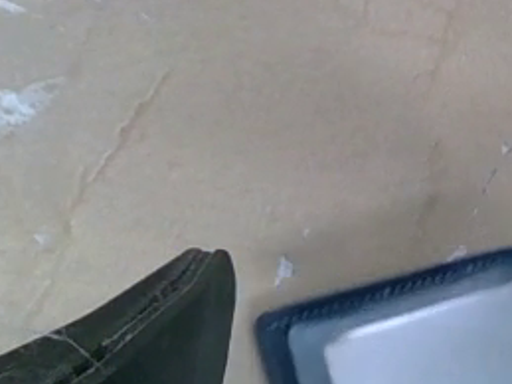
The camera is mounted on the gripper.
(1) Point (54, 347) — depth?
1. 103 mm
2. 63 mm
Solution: 1
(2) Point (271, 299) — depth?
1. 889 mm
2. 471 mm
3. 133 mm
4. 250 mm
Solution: 4
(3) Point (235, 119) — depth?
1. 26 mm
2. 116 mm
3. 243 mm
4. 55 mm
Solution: 3
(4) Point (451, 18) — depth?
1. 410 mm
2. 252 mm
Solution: 2
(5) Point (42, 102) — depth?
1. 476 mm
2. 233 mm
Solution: 2
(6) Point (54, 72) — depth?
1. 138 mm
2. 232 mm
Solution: 2
